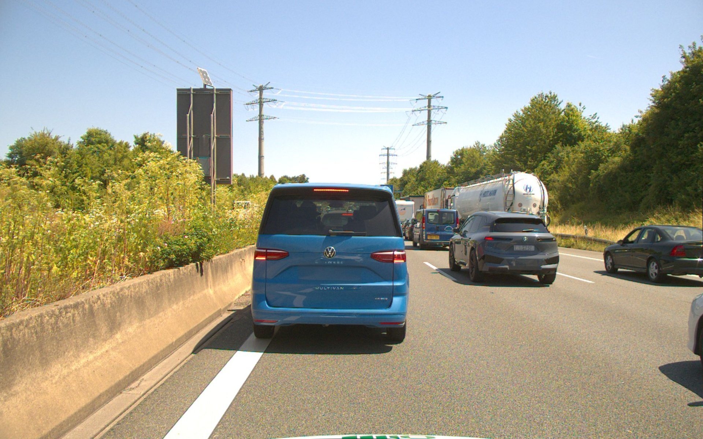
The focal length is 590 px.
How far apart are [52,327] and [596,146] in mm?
51583

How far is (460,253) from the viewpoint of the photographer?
16.5 metres

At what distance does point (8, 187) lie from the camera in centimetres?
429

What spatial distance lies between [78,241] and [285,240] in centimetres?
219

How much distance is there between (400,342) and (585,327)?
3.11 m

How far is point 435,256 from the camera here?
76.4ft

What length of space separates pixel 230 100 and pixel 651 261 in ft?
37.3

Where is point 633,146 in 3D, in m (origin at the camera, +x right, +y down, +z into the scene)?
(19.95, -4.77, 42.66)

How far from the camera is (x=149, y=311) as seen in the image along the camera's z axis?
21.1 feet

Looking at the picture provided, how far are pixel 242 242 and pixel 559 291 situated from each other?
22.1 ft

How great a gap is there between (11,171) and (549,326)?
6940 millimetres

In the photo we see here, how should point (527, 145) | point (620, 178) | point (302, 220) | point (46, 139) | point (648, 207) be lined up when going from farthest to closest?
1. point (527, 145)
2. point (46, 139)
3. point (620, 178)
4. point (648, 207)
5. point (302, 220)

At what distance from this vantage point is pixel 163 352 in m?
6.33

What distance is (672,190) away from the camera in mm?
35928

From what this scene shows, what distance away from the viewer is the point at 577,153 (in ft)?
186

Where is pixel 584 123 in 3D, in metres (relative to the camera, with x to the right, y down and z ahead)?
(25.61, -9.95, 66.55)

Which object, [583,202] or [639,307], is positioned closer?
[639,307]

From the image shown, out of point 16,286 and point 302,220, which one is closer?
point 16,286

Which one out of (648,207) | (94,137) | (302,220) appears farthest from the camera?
(94,137)

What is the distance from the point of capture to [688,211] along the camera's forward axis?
34.1 metres

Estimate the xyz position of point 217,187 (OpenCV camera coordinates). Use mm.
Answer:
(-3293, -643, 13913)

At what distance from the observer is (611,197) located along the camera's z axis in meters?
43.5

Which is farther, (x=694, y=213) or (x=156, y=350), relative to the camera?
(x=694, y=213)
